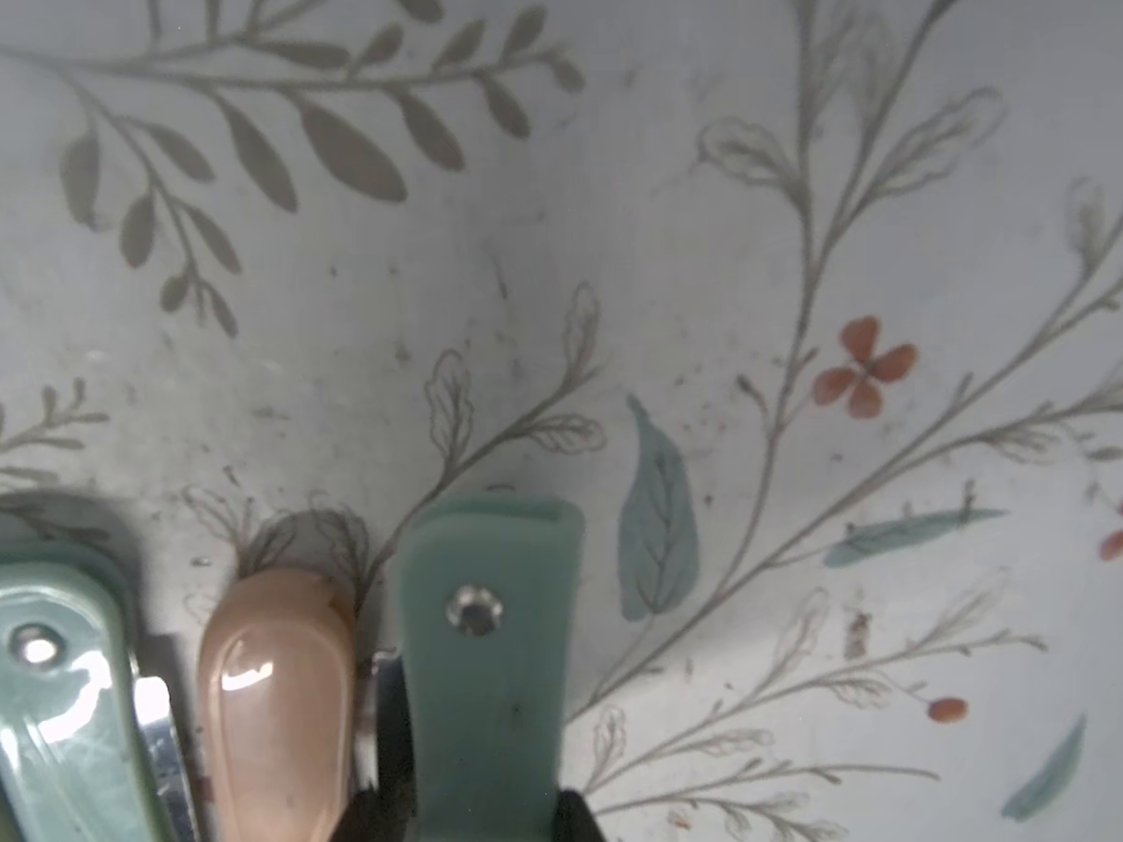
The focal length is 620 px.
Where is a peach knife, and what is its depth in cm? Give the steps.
Position in the image: (275, 698)
Edges: (205, 771), (351, 765)
Size in pixels = √((351 - 205)² + (771 - 765)²) = 146 px
True size ≈ 2.2 cm
Distance from the camera = focal length × true size / size in pixels = 620 × 2.2 / 146 = 9.3 cm
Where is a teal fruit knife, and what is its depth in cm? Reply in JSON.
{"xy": [483, 661], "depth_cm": 7.6}
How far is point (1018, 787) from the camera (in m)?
0.126
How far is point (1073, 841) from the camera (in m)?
0.134
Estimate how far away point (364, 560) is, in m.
0.092
